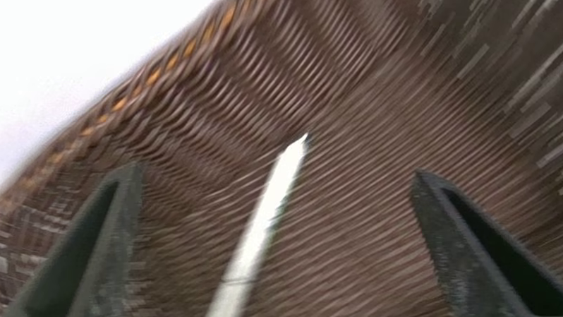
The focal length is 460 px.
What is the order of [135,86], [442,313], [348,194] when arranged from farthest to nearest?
[348,194] → [442,313] → [135,86]

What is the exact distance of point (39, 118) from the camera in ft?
0.659

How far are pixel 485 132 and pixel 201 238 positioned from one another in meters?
0.174

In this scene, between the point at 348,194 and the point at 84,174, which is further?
the point at 348,194

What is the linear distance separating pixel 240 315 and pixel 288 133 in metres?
0.113

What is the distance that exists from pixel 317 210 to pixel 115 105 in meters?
0.129

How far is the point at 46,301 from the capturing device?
7.8 cm

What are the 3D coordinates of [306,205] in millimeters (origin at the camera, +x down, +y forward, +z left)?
(28, 272, -14)

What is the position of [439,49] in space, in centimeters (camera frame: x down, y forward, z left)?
(-6.1, 27.2, -8.8)

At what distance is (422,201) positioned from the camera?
0.402ft

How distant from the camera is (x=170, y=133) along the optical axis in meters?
0.226

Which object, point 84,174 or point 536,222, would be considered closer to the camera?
point 84,174

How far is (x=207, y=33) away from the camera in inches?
7.85

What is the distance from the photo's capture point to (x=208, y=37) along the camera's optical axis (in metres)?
0.199

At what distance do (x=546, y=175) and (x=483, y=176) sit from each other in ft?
0.096

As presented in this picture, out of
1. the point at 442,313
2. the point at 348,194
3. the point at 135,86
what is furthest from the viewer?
the point at 348,194

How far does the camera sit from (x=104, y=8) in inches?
7.09

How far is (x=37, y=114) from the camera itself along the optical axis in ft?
0.650

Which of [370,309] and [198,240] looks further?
[198,240]

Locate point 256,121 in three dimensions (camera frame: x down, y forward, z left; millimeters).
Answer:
(-20, 255, 14)

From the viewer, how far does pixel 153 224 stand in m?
0.279

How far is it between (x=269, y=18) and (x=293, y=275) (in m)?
0.143

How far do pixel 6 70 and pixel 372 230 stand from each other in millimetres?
197
